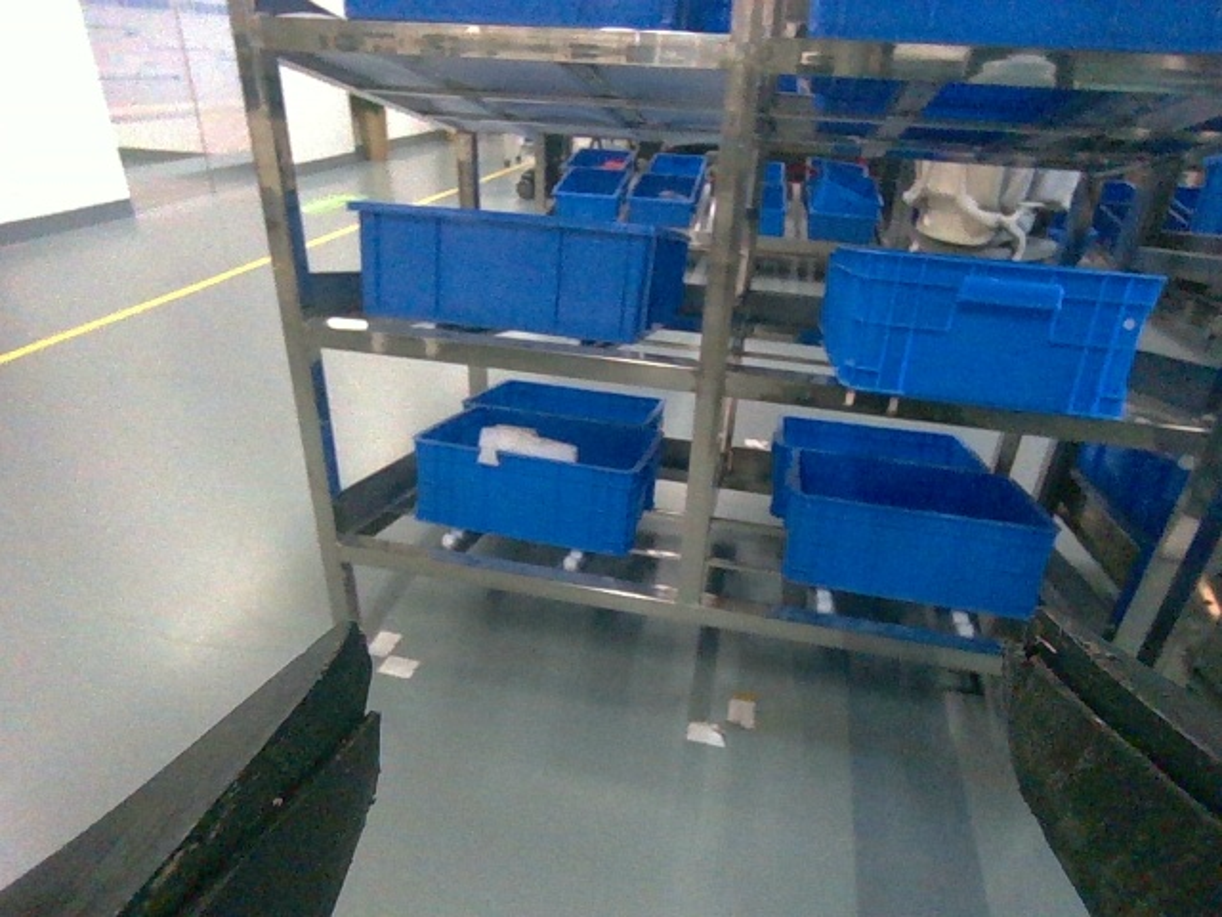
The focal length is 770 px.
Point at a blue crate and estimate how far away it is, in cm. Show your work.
Pixel: (923, 325)
Edge pixels: (982, 403), (996, 263)
Apparent span = √((996 − 982)² + (403 − 263)²) = 141 px
Real span ≈ 16.2 cm
Depth = focal length × real span / apparent span = 770 × 16.2 / 141 = 88.5 cm
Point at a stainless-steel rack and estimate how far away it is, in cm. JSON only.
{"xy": [701, 564], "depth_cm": 124.3}
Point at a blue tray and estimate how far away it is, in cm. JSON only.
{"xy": [587, 505], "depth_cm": 137.2}
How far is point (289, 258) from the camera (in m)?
1.14
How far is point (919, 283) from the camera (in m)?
0.88
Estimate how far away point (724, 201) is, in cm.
97.3
